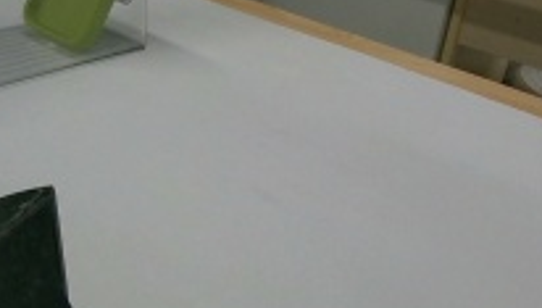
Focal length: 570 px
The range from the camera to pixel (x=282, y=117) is 0.362 m.
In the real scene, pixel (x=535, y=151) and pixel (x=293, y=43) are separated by 0.214 m, point to point.
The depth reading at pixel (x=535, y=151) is 0.353 m.
